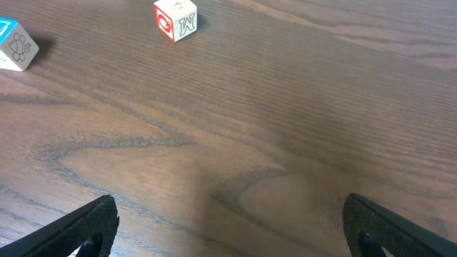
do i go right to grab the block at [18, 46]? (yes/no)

no

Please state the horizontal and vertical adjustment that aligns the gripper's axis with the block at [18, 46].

17.7 centimeters to the left, 5.3 centimeters up

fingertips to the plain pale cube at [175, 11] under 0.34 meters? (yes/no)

yes

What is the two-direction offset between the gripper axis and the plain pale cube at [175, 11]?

4.9 centimeters to the left, 8.0 centimeters up

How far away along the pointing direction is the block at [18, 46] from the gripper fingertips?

13.2 centimeters

